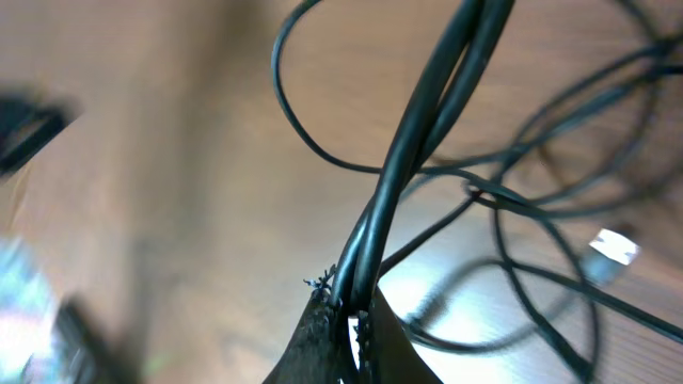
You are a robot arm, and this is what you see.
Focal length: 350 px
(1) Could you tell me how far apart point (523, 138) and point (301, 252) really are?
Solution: Approximately 196 millimetres.
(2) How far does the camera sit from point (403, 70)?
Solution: Approximately 263 millimetres.
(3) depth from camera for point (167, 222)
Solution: Approximately 432 millimetres.
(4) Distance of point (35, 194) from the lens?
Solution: Approximately 717 millimetres.
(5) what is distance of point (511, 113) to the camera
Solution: Approximately 220 millimetres.
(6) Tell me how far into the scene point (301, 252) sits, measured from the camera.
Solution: Approximately 309 millimetres.
